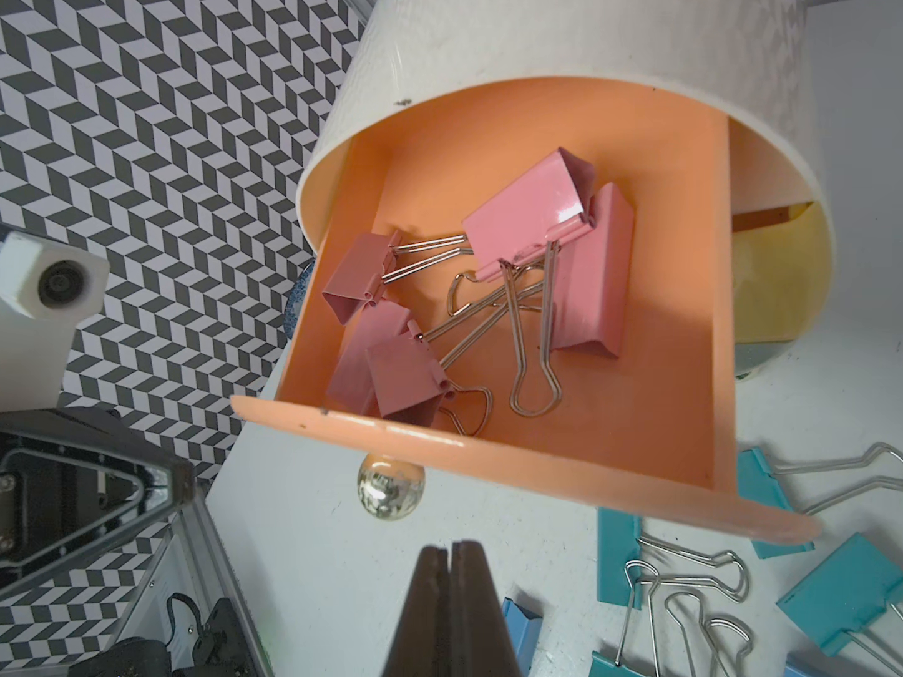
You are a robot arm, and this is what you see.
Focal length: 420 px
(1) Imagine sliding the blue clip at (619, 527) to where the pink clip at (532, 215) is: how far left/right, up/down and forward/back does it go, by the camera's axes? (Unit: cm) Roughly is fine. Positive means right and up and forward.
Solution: (-8, 15, -10)
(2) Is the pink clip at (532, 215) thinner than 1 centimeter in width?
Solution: no
